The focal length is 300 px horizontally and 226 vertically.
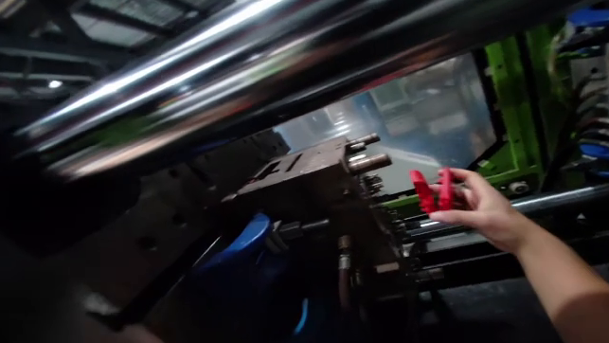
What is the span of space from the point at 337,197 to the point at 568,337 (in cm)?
32.5

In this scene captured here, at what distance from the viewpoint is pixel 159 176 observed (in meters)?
0.36

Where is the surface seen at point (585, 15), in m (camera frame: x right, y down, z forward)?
(0.493, -0.355, 0.594)

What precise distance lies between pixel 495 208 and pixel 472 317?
0.79 meters

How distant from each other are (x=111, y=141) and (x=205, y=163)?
0.777 ft

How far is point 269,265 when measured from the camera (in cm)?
36.4

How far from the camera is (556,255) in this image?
29.8 cm

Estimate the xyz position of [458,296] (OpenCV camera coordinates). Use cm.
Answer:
(52.4, 55.8, 92.9)

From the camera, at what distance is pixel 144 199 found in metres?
0.32

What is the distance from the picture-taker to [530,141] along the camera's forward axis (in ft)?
3.44

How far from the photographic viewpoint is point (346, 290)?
0.35m

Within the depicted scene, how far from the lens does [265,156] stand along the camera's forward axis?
691 mm

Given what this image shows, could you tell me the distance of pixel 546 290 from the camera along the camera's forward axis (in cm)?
29.9

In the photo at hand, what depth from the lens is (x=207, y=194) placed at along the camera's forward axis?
0.43 meters

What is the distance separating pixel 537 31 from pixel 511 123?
1.056 ft

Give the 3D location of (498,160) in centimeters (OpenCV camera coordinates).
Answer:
(70.2, -4.5, 110.3)

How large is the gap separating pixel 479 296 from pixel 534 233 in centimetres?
80.8
